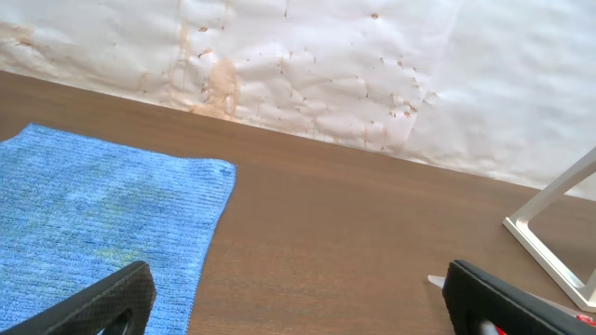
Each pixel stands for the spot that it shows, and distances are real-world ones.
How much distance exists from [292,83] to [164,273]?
408 millimetres

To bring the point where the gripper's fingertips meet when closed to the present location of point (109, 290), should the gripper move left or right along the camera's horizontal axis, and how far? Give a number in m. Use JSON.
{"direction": "left", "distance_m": 0.048}

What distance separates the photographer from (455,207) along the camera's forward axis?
512 mm

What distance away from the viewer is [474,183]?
61.4cm

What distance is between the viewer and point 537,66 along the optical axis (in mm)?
563

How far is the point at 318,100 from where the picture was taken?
58.3 centimetres

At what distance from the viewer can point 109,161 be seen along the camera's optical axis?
390mm

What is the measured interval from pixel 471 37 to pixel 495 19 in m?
0.047

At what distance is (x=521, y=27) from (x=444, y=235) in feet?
1.341

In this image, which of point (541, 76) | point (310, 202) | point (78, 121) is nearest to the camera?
point (310, 202)

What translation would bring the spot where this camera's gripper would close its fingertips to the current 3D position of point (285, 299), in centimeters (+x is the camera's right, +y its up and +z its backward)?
(-0.6, -8.8, -18.8)

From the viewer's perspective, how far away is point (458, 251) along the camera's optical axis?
1.348 feet

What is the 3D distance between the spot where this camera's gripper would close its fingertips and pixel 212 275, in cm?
21.5

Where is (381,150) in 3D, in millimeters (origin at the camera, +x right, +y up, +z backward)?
(188, 38, -632)

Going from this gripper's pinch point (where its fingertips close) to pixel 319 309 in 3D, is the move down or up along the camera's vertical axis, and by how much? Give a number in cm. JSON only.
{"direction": "down", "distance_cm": 9.7}

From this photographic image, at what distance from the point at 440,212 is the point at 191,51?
0.509 metres

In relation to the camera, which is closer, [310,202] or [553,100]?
[310,202]

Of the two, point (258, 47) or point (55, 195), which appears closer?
point (55, 195)

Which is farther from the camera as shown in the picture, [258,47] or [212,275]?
[258,47]

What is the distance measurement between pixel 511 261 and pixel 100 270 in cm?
50.5

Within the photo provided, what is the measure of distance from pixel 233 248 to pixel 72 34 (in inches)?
19.56

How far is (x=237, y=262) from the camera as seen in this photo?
30.7cm

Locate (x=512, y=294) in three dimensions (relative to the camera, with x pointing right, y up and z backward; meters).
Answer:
(0.051, -0.029, -0.069)

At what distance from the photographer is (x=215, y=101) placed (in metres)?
0.583

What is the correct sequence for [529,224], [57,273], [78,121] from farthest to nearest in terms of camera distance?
[529,224] > [78,121] > [57,273]

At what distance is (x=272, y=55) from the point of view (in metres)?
0.546

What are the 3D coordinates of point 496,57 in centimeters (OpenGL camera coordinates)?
(38.0, 20.6, -55.4)
